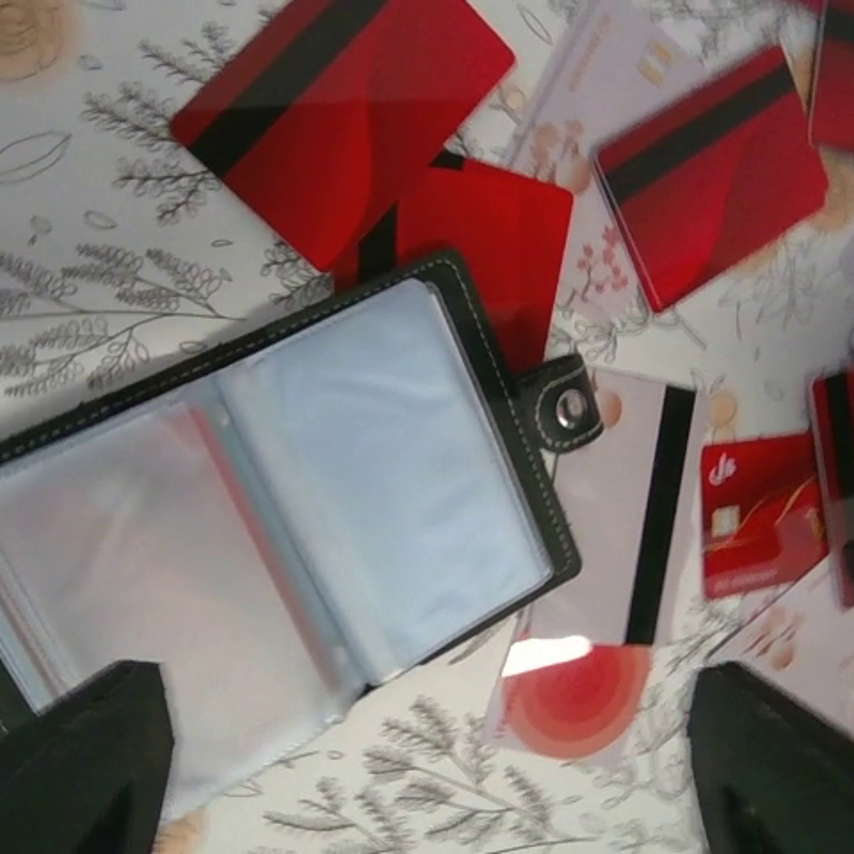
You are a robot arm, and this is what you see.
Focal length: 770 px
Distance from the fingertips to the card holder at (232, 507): 11cm.
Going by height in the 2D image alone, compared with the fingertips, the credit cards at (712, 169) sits higher.
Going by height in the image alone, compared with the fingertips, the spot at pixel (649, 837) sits lower.
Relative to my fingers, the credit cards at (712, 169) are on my right.
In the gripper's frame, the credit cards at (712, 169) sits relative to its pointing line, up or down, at 4cm up.
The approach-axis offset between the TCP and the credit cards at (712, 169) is 19cm.
